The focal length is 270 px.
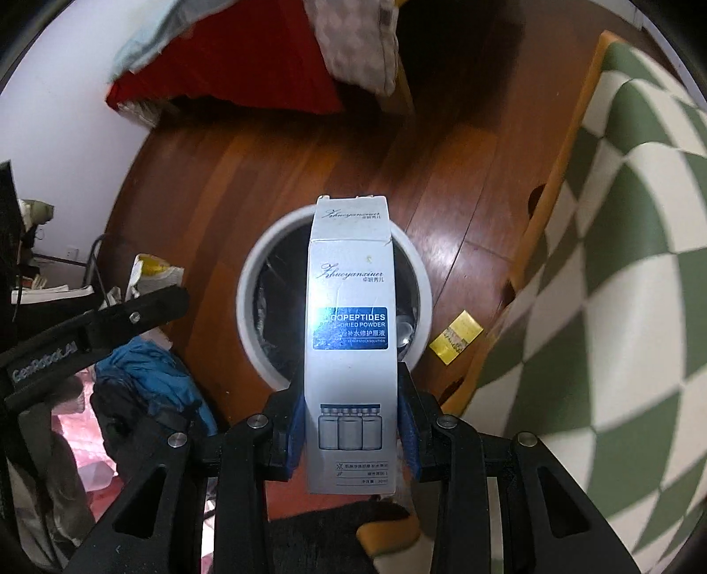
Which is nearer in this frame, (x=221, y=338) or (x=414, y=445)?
(x=414, y=445)

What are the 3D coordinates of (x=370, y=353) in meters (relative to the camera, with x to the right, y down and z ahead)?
(0.007, 0.020, 0.101)

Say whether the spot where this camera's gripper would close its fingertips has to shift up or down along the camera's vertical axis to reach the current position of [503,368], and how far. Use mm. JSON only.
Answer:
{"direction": "down", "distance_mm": 23}

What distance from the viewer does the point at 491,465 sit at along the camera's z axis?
62mm

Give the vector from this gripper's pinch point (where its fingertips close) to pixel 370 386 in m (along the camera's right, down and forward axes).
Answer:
(0.006, -0.004, -0.031)

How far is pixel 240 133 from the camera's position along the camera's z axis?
76.3cm

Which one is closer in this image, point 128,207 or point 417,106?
point 417,106

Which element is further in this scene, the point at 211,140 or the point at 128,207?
the point at 128,207

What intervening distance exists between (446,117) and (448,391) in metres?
0.63

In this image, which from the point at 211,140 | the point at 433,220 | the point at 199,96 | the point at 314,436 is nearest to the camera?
the point at 314,436

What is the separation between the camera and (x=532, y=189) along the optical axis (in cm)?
45.6

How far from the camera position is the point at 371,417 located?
0.316ft

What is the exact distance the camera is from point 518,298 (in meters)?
0.29

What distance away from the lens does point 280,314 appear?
0.39 m

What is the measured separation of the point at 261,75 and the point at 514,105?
63.6 cm

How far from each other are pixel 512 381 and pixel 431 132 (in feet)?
1.94

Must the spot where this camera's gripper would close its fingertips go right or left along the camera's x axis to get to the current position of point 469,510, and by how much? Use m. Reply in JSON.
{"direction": "right", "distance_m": 0.025}

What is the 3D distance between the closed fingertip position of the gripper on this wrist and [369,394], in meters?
0.03

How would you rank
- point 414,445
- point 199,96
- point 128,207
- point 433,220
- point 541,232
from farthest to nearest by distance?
1. point 128,207
2. point 199,96
3. point 433,220
4. point 541,232
5. point 414,445

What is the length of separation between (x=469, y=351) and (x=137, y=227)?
139.1 centimetres

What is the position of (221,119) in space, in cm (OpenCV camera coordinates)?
(-52.3, -71.7, 82.3)

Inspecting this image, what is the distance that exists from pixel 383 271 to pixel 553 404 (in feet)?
0.37

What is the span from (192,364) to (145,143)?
1323mm

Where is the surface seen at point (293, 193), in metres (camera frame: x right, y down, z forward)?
(-0.150, -0.271, 0.651)

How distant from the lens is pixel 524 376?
15.9cm

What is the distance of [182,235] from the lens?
800 mm

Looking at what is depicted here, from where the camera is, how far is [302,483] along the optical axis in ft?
1.85
